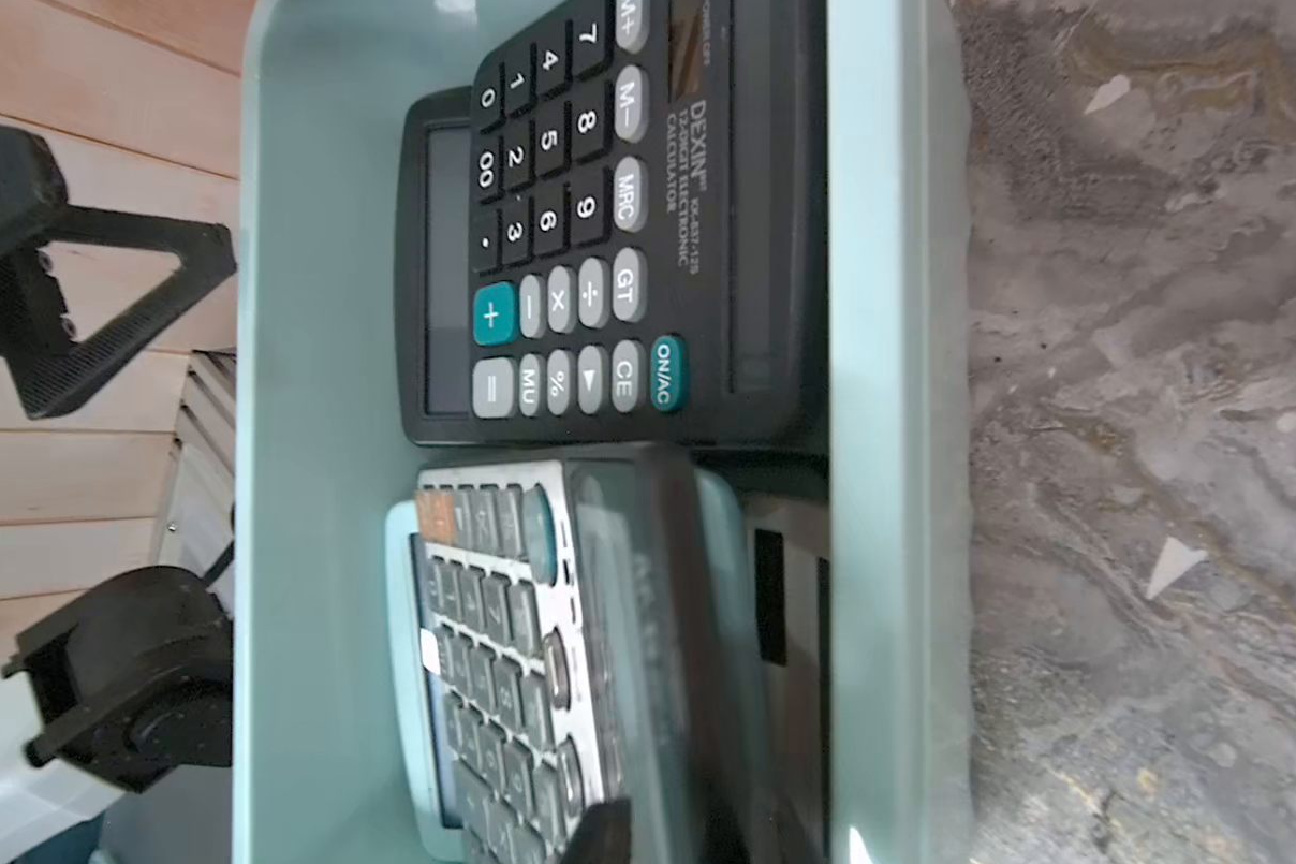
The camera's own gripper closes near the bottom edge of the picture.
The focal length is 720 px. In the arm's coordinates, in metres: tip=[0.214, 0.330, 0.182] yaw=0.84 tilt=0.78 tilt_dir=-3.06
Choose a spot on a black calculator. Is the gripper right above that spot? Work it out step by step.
Black calculator: at (612, 272)
Going straight down, the gripper lands at: (700, 837)
Gap right in the picture ≈ -0.071 m
Gap up in the picture ≈ 0.092 m
Picture right, in the arm's axes = (cos(yaw), sin(yaw)) = (cos(0.84), sin(0.84)) = (0.667, 0.745)
Picture up, in the arm's axes = (-sin(yaw), cos(yaw)) = (-0.745, 0.667)
Move = gap right · picture right + gap up · picture up = -0.071 · (0.667, 0.745) + 0.092 · (-0.745, 0.667) = (-0.116, 0.008) m
Target = tip + move = (0.214, 0.330) + (-0.116, 0.008) = (0.098, 0.338) m
Length of the move = √((-0.116)² + 0.008²) = 0.116 m
Lined up (within 0.02 m)? 0.116 ≥ 0.02, so no
